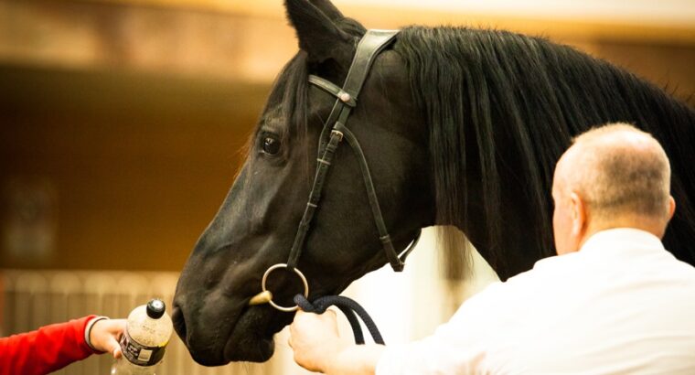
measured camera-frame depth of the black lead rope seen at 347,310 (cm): 254.0
